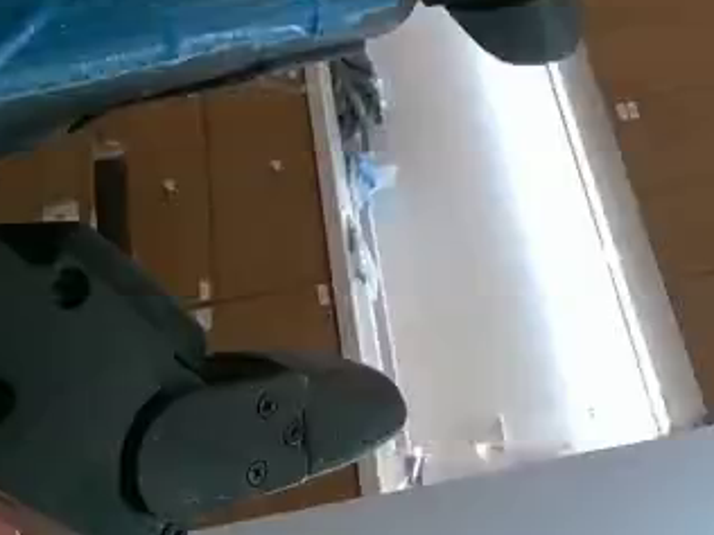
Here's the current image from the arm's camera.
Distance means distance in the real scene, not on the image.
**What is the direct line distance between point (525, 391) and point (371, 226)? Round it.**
51 cm

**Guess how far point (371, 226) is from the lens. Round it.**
204 cm

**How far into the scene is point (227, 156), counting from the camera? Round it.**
195 cm

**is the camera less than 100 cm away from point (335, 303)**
No

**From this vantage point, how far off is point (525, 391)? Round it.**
187 cm

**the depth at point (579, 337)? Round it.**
189 cm

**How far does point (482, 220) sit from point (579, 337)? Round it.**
35 cm

